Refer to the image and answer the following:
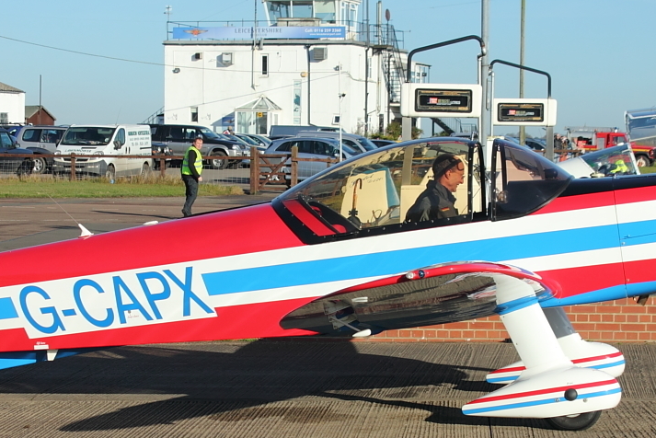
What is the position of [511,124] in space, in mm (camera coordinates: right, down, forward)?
(2709, -1391, 15059)

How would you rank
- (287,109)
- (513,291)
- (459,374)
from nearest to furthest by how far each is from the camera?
(513,291)
(459,374)
(287,109)

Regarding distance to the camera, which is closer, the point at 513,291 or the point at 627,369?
the point at 513,291

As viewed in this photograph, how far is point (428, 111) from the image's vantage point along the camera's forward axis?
13636 millimetres

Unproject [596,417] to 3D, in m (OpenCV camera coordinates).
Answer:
(1.88, 1.38, 7.01)

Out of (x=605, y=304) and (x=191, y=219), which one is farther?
(x=605, y=304)

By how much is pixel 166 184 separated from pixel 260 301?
27230mm

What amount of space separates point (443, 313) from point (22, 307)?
3100mm

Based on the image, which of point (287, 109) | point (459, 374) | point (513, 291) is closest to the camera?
point (513, 291)

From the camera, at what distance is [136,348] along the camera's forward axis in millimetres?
10419

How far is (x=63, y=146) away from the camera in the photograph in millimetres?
39203

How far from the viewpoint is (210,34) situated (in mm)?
74500

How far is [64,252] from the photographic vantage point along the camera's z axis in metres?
7.45

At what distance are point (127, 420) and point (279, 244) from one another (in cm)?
183

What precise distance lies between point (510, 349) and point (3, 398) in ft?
15.8

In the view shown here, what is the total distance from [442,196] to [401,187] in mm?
294

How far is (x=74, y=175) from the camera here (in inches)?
1398

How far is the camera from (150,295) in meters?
7.22

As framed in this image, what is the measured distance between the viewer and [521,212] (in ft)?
23.4

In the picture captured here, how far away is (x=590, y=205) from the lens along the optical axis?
7.17m

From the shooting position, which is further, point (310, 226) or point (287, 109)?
point (287, 109)

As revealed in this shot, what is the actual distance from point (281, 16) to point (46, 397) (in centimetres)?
6723

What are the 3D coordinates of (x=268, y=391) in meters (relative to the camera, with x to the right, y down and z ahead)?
(-0.51, 1.46, 8.47)
